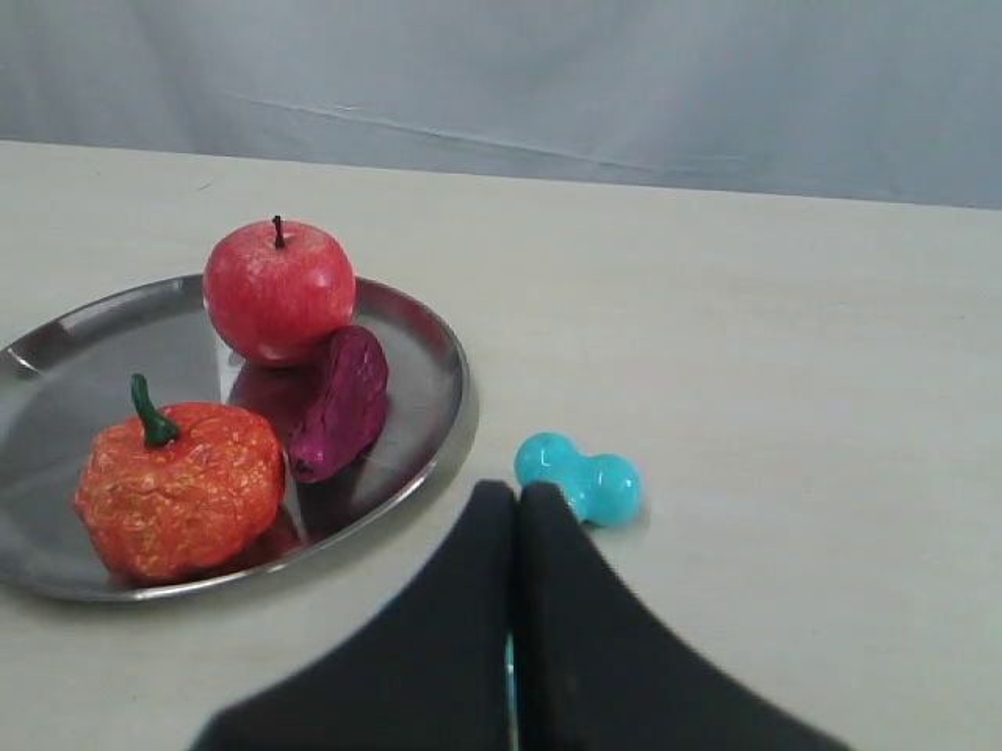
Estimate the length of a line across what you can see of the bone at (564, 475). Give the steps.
True span ≈ 6.0 cm
Edges: (516, 458), (641, 504)
Span in pixels = √((641 − 516)² + (504 − 458)²) = 133 px
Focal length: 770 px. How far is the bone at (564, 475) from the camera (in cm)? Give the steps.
Distance = focal length × true span / span in pixels = 770 × 6.0 / 133 = 34.7 cm
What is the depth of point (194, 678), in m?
0.289
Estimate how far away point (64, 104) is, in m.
0.928
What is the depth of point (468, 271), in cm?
53.6
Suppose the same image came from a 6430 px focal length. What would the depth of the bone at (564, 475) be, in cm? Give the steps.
Distance = focal length × true span / span in pixels = 6430 × 6.0 / 133 = 290.1 cm
